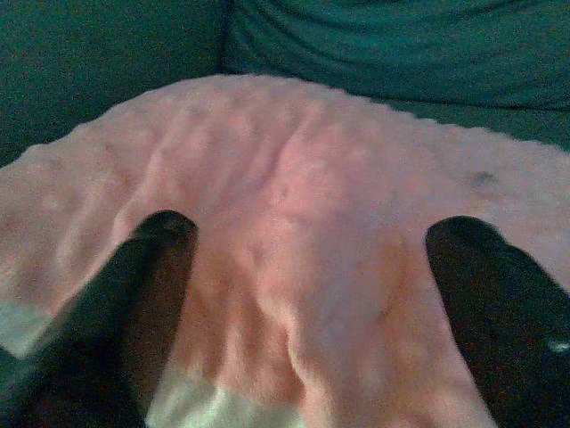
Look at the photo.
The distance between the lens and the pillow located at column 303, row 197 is 0.13 m.
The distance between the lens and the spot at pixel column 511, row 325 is 0.06 m.
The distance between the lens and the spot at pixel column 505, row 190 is 0.16 m.
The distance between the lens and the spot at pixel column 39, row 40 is 0.21 m.
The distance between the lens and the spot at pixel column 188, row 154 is 0.15 m.
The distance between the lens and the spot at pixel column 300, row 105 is 0.19 m.
